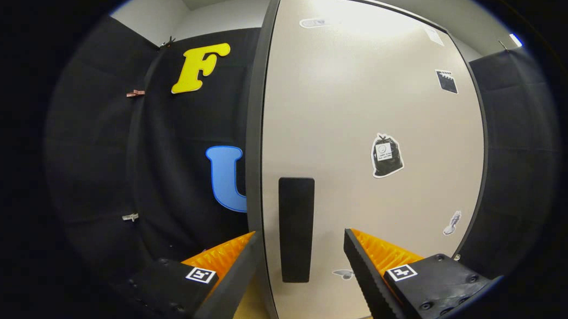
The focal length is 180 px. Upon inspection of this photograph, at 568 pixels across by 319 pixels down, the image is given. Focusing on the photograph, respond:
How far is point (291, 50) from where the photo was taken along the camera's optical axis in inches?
6.73

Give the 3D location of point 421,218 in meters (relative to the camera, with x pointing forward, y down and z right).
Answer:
(0.168, 0.091, 0.175)

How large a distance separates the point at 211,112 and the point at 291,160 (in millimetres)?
636

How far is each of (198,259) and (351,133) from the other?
184 millimetres

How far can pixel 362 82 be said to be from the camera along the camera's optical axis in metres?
0.166

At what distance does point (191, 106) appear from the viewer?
0.679 metres

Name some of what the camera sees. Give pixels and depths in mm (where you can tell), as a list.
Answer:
- black handle (296, 229)
- cabinet door (370, 161): 171 mm

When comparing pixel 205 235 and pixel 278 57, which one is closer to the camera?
pixel 278 57

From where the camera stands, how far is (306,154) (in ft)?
0.577

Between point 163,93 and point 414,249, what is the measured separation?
3.473 feet

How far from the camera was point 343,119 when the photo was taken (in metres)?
0.171

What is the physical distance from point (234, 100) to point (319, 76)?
0.599 metres

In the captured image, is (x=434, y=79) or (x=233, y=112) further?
(x=233, y=112)

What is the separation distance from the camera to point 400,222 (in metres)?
0.171

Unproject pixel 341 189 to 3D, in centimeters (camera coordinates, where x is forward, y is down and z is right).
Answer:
(17.5, 3.6, 5.9)

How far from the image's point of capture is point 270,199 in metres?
0.182

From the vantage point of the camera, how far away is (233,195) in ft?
2.219

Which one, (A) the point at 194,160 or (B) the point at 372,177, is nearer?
(B) the point at 372,177
